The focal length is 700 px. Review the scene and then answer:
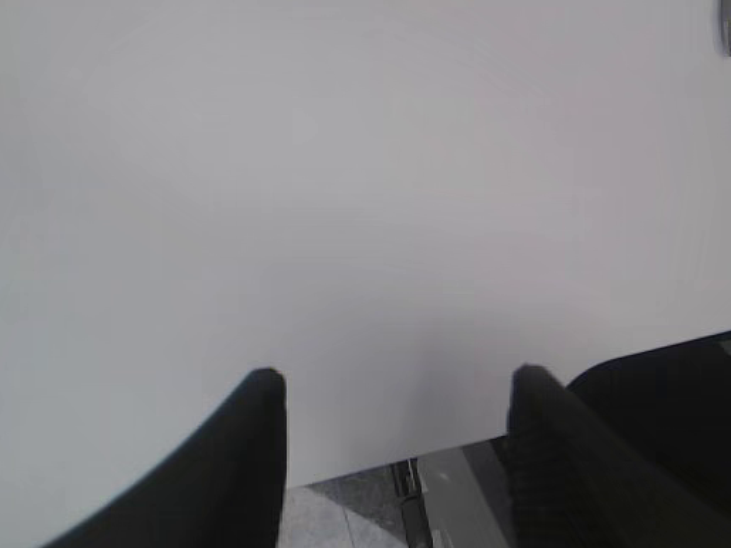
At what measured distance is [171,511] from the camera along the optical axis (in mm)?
79

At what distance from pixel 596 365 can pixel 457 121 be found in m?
0.14

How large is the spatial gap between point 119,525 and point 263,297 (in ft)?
0.88

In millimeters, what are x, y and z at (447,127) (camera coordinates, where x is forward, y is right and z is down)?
(334, 40, -71)

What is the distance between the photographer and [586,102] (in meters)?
0.33

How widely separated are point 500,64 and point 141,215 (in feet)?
0.61

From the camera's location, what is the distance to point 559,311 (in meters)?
0.35

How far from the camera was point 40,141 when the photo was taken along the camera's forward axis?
1.081ft

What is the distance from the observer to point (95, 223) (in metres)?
0.34

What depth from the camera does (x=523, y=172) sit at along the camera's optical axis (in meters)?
0.34

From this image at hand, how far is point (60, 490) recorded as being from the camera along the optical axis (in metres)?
0.35

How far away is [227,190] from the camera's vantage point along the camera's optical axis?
1.098 ft

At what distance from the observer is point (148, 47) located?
326 mm

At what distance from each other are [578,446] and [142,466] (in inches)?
11.86

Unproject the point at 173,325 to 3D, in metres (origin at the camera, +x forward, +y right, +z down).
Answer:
(0.342, -0.092, 0.025)

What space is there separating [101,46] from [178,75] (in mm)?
37

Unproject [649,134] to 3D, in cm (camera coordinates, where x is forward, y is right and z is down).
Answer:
(33.7, 13.9, -6.8)

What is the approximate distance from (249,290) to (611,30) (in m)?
0.21
